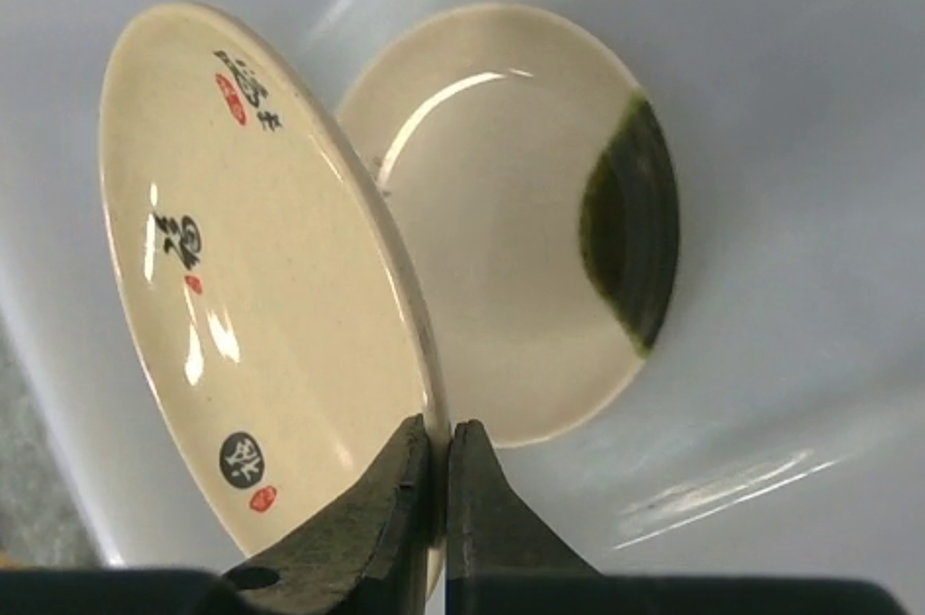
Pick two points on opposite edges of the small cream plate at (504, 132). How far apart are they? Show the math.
Real size ~ 14.0 cm
Edges: (455, 11), (607, 404)
Apparent size = sqrt((607 - 455)**2 + (404 - 11)**2) = 421 px
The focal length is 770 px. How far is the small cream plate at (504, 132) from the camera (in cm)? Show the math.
Depth = focal length * real size / apparent size = 770 * 14.0 / 421 = 25.6 cm
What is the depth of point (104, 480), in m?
0.241
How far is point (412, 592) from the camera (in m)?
0.094
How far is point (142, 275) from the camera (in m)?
0.232
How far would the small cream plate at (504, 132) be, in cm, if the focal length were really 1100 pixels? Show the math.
Depth = focal length * real size / apparent size = 1100 * 14.0 / 421 = 36.6 cm
